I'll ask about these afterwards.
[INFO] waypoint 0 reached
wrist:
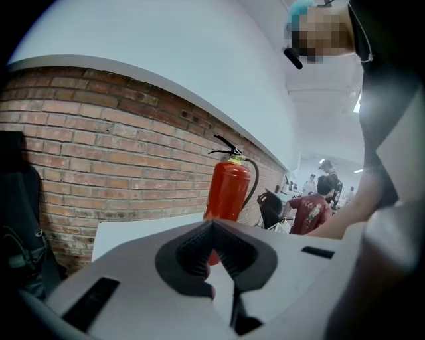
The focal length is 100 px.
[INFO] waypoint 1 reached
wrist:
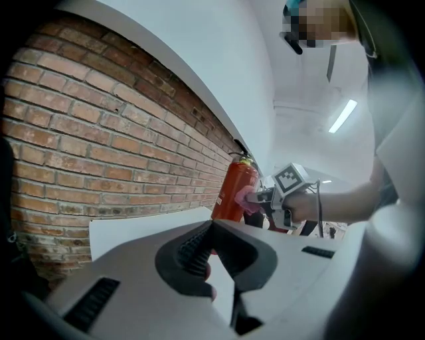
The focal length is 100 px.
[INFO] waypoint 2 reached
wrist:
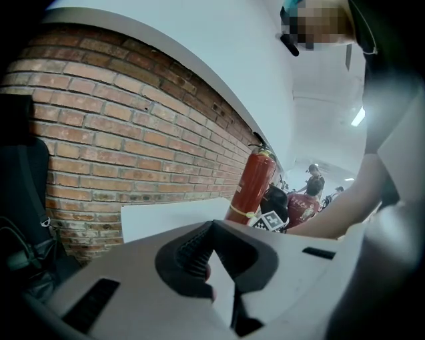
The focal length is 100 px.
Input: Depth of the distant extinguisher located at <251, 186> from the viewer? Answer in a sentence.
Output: The distance between the camera and the distant extinguisher located at <251, 186> comes out to 41.5cm.
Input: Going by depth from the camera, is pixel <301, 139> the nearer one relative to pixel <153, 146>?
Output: no
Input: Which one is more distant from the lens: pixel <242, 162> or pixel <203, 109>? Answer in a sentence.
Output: Of pixel <242, 162> and pixel <203, 109>, the camera is farther from pixel <242, 162>.
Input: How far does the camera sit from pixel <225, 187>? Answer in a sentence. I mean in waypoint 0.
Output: Measured from the camera, pixel <225, 187> is 31.6cm away.
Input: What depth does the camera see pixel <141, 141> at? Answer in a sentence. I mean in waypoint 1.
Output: The z-distance from the camera to pixel <141, 141> is 35.7cm.
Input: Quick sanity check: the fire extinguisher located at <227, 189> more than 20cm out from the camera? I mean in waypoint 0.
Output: yes
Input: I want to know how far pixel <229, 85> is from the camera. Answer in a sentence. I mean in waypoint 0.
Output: The camera is separated from pixel <229, 85> by 48.1cm.
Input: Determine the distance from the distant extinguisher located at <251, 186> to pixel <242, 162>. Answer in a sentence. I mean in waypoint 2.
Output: The distance of the distant extinguisher located at <251, 186> from pixel <242, 162> is about 63.9cm.
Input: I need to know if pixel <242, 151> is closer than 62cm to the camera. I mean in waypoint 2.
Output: no
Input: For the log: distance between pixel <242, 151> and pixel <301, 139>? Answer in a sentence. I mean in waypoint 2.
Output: As the crow flies, pixel <242, 151> to pixel <301, 139> is 327.5cm.
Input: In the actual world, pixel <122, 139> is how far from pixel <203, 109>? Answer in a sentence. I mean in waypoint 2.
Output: A straight line from pixel <122, 139> to pixel <203, 109> would be 43.4cm long.
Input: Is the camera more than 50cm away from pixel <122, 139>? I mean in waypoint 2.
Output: no
